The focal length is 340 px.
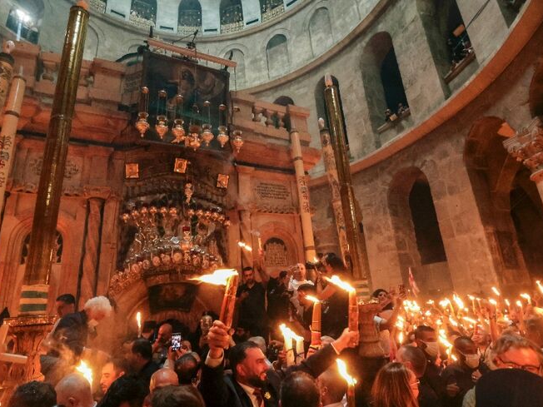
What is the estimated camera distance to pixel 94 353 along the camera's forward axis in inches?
164

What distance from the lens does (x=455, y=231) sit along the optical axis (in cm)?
1059

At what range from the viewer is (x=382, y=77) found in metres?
15.9

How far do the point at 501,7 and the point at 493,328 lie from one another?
8.63 meters

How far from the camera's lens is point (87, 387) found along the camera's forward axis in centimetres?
246

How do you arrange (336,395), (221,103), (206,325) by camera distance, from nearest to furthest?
(336,395)
(206,325)
(221,103)

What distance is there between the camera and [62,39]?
1519 centimetres

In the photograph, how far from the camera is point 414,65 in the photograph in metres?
12.1

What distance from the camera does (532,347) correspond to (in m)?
2.54

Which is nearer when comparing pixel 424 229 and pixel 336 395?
pixel 336 395

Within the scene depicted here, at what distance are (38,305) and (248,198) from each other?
5096 mm

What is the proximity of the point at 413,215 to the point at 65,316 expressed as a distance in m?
14.0

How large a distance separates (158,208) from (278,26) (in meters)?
15.3

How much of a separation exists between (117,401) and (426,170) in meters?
11.4

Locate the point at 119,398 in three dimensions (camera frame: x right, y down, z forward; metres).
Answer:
(-0.98, 1.25, 2.14)

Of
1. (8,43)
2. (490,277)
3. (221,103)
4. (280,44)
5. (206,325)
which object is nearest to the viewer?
(206,325)

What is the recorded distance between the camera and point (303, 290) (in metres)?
4.25

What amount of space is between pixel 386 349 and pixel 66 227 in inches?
241

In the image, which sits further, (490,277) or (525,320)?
(490,277)

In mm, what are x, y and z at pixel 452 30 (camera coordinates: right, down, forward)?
(6679, -6415, 12866)

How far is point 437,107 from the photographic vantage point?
1094cm

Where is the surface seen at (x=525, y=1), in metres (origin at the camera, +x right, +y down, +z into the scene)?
(5.90, -4.72, 8.17)

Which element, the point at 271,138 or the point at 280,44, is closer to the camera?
the point at 271,138
